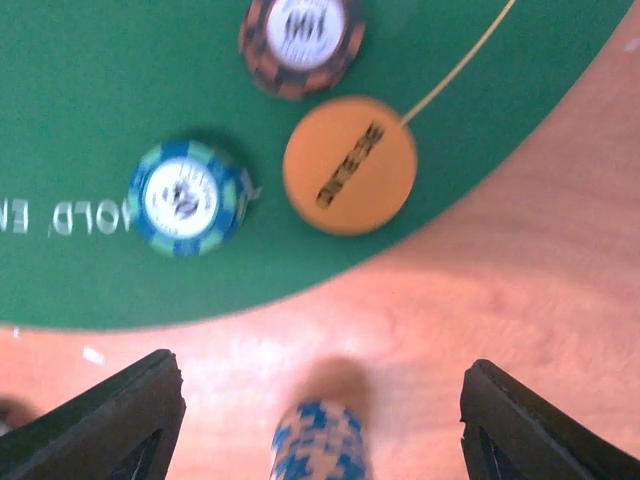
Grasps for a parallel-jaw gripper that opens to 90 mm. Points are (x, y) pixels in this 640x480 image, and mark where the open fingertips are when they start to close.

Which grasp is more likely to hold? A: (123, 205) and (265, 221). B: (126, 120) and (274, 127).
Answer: A

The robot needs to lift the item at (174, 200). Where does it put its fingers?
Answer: [[178, 117], [210, 276]]

